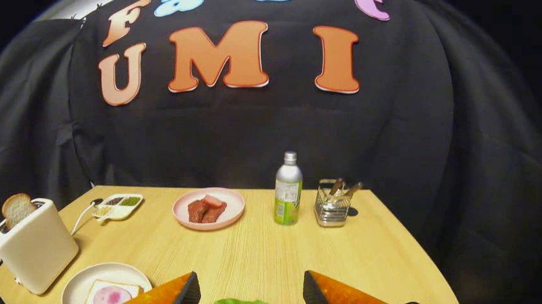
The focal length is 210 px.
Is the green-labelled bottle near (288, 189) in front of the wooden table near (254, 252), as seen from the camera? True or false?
False.
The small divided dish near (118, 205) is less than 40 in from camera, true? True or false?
True.
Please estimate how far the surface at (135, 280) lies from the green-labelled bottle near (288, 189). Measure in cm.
37.7 cm.
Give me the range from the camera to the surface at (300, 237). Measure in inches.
16.9 in.
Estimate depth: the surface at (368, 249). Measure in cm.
36.9 cm.
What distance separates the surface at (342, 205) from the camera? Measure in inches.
17.8 in.
